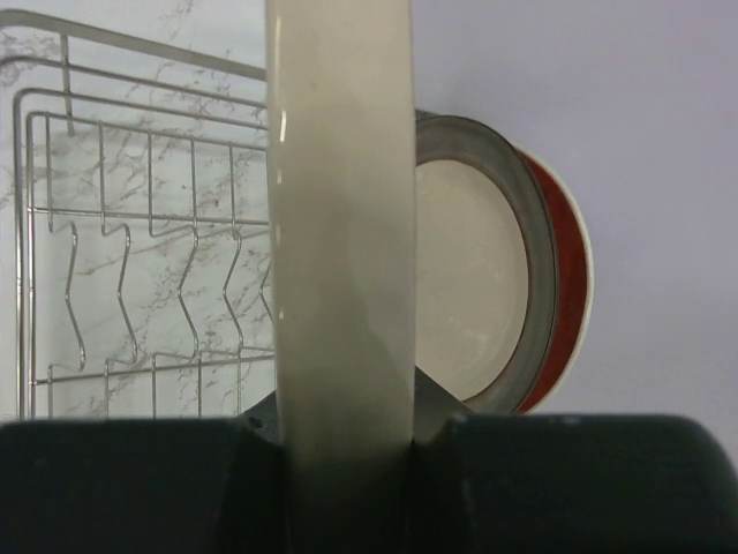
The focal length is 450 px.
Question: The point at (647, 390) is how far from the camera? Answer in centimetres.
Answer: ~32.5 cm

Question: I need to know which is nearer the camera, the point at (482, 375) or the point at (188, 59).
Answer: the point at (482, 375)

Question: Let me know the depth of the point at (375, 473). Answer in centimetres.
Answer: ~6.2 cm

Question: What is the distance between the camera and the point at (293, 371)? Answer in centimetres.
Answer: ~6.0 cm

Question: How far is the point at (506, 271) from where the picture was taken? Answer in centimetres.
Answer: ~27.6 cm

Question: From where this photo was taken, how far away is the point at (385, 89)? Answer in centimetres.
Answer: ~6.1 cm

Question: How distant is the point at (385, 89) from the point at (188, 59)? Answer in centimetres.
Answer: ~36.4 cm

